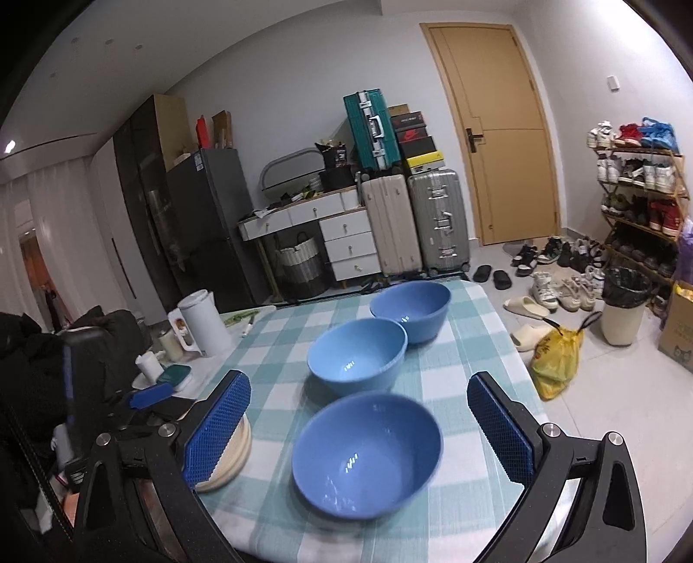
Estimate the distance between the camera and the cream plate at pixel x=236, y=451. Answer: 0.34 m
How far away from the viewer does the yellow bag at pixel x=557, y=360 sit? Answer: 0.69 m
how far away is the surface at x=362, y=195 from the camera in this shot Answer: 1.64 m
The surface at x=253, y=242 vs the surface at x=385, y=141, which is nearer the lens? Answer: the surface at x=385, y=141
Answer this for the image: the surface at x=280, y=79 closer to the camera than the surface at x=395, y=389? Answer: no
Is the surface at x=487, y=108 more than 3 m from where the picture was taken? Answer: no
What is the distance between the camera and the surface at x=280, y=399? Answer: 0.46 m
